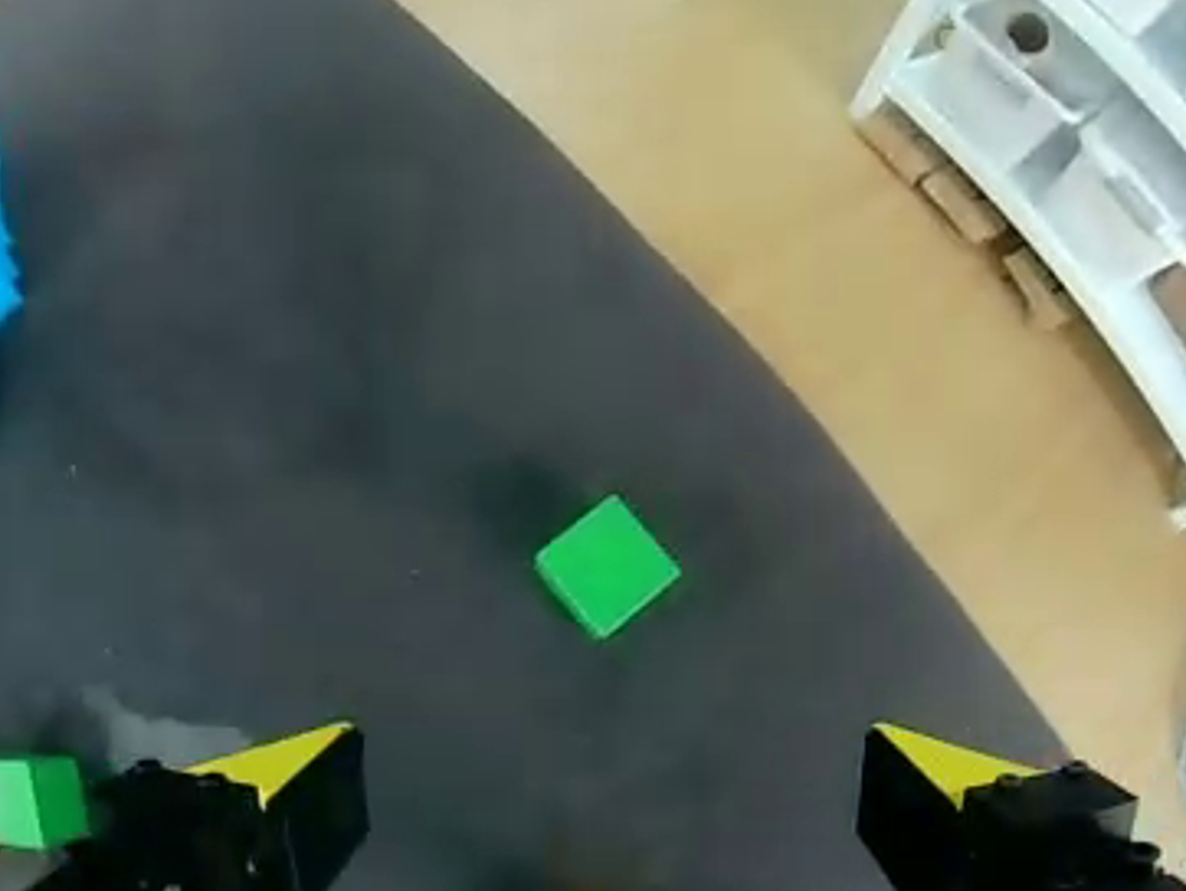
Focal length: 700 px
[request] How broad is the green cube near (604, 568)?
[reply] 3.0 cm
